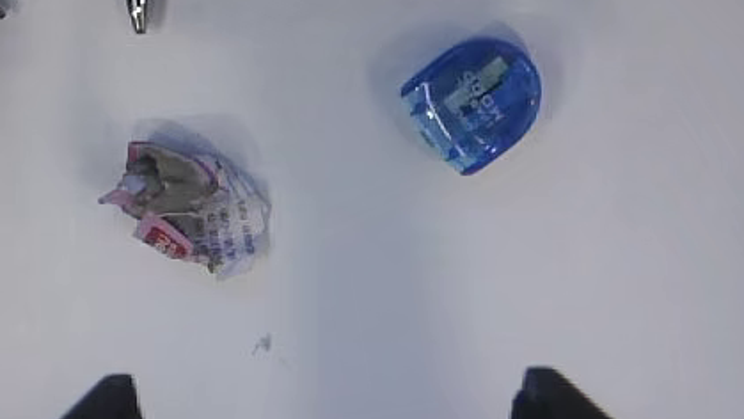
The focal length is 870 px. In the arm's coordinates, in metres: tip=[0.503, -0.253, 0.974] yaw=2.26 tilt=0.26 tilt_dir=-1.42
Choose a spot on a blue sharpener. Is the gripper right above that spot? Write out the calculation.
Blue sharpener: at (473, 103)
Where the gripper would land: (424, 144)
Gap right in the image ~ 0.014 m
Gap up in the image ~ 0.013 m
Image right, in the arm's axes = (cos(yaw), sin(yaw)) = (cos(2.26), sin(2.26)) = (-0.636, 0.772)
Image up, in the arm's axes = (-sin(yaw), cos(yaw)) = (-0.772, -0.636)
Move = gap right * image right + gap up * image up = 0.014 * (-0.636, 0.772) + 0.013 * (-0.772, -0.636) = (-0.019, 0.003) m
Goal = tip + move = (0.503, -0.253) + (-0.019, 0.003) = (0.484, -0.250) m
Length of the move = sqrt((-0.019)**2 + 0.003**2) = 0.019 m
Lined up (within 0.02 m)? 0.019 < 0.02, so yes
